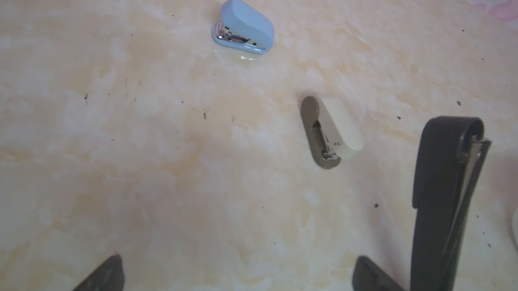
Prompt: Which is horizontally closer to the left edge of the image, the small cream stapler at (331, 129) or the small pale blue stapler at (244, 31)?
Response: The small pale blue stapler

Prompt: To widen the gap between the small cream stapler at (331, 129) and the small pale blue stapler at (244, 31) by nudging only the small pale blue stapler at (244, 31), which side of the small pale blue stapler at (244, 31) do you touch, right or left, in the camera's view?
Response: Right

